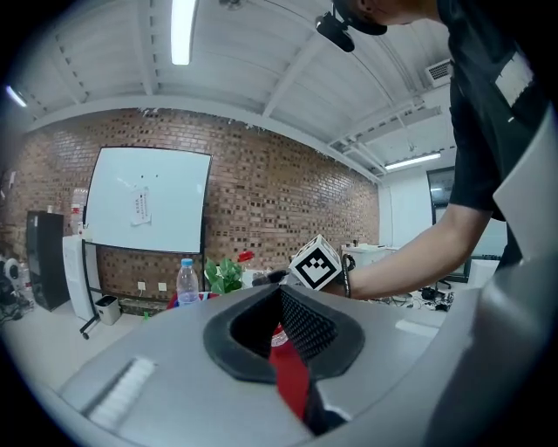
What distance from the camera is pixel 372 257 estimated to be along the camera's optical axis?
6.850ft

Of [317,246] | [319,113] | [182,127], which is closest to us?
[317,246]

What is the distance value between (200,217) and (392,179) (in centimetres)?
443.2

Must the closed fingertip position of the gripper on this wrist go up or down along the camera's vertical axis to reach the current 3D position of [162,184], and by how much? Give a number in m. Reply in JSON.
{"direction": "up", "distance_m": 0.368}

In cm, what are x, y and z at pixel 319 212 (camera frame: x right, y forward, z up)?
(66.4, 208.1, 15.2)

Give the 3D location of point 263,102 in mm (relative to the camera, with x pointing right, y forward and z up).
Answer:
(-230, 1604, 1834)

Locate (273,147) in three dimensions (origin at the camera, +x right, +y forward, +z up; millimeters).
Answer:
(-77, 1735, 1073)

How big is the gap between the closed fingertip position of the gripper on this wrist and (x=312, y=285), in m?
0.12

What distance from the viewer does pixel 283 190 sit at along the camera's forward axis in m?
1.78

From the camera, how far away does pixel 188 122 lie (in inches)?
47.23

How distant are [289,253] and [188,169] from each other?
154.1 centimetres

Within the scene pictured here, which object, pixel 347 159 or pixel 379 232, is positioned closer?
pixel 347 159

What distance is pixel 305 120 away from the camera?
6.258 ft

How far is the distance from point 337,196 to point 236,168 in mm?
1831

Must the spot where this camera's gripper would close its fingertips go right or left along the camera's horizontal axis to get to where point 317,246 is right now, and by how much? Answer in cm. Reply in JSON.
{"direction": "right", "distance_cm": 5.6}

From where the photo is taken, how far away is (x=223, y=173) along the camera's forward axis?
141.6 centimetres

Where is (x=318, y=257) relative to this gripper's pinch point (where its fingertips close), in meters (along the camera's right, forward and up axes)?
(0.058, 0.098, -0.005)

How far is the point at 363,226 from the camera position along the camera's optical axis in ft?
9.03

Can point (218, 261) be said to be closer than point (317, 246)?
No

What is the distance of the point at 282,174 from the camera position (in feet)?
5.86

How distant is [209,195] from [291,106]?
179.6 centimetres

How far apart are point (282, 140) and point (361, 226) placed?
244.2cm

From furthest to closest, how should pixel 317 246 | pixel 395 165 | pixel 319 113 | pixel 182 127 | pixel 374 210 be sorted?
pixel 374 210 > pixel 395 165 > pixel 319 113 > pixel 182 127 > pixel 317 246

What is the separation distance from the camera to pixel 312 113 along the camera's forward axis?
5.736 feet

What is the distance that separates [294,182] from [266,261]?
118.0cm

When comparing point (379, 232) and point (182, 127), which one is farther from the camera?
point (379, 232)

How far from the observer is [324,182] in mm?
2173
